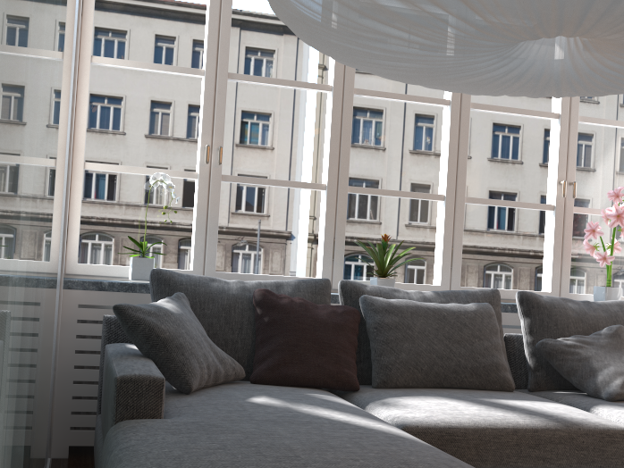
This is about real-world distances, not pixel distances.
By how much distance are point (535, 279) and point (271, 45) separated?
25.2 meters

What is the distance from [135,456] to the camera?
6.25 feet

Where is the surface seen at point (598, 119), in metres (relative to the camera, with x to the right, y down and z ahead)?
(1.67, -0.67, 4.72)

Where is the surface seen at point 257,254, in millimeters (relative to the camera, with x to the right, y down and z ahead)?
(-3994, 1488, 58063)

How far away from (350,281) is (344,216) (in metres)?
0.66

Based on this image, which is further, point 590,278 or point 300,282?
point 590,278

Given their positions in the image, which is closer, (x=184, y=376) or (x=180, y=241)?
(x=184, y=376)

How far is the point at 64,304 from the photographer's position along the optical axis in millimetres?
3521

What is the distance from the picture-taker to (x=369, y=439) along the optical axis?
7.32 feet

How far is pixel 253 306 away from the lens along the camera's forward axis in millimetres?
3404

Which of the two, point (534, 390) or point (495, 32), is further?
point (534, 390)

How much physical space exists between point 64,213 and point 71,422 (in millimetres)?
954

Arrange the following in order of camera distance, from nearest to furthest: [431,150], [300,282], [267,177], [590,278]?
[300,282]
[590,278]
[431,150]
[267,177]

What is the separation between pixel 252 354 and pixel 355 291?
1.97 ft

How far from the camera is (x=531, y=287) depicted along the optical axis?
51.5 metres

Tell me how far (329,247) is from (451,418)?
5.17ft

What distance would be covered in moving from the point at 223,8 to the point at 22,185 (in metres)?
3.28

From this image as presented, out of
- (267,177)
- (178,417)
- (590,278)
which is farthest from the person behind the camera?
(267,177)

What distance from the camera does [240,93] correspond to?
58872 mm

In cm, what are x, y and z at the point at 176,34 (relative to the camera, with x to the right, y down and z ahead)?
(-1014, -1492, 5919)

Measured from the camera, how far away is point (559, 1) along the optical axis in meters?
1.56

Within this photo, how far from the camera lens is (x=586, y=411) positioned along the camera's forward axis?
3291 millimetres

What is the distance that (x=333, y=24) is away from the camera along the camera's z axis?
188 cm
